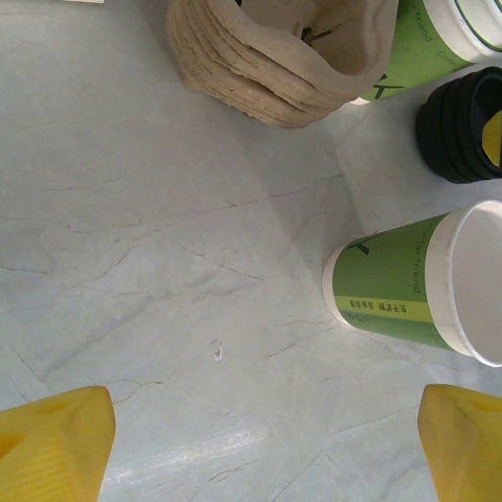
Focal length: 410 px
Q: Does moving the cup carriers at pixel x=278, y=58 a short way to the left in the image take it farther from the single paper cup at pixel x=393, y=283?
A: Yes
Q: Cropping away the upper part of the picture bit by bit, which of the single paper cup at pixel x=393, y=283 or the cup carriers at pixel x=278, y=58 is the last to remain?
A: The single paper cup
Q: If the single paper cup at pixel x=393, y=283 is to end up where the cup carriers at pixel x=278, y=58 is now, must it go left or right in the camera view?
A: Left
